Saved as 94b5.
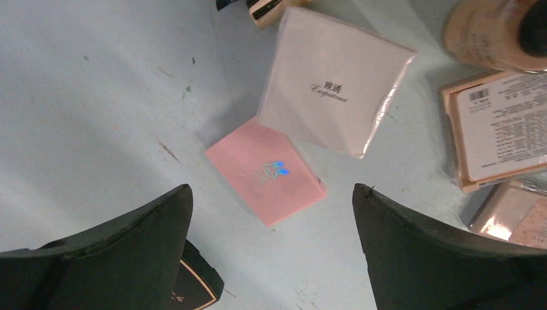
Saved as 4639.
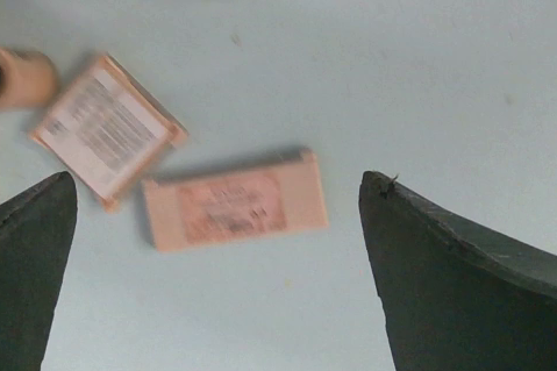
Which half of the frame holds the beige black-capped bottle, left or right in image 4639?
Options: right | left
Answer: left
